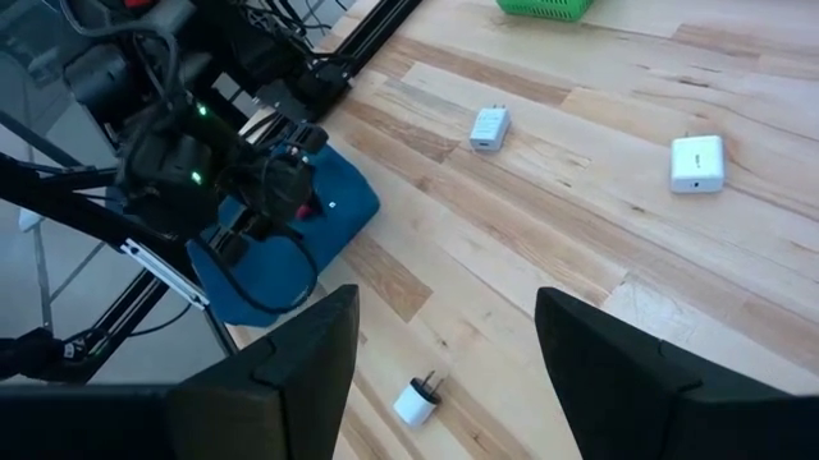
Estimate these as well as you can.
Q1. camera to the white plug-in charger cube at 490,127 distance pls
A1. Around 50.6 cm.

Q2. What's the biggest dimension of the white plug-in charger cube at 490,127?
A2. Approximately 5.6 cm.

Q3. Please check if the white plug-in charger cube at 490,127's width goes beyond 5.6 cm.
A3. No

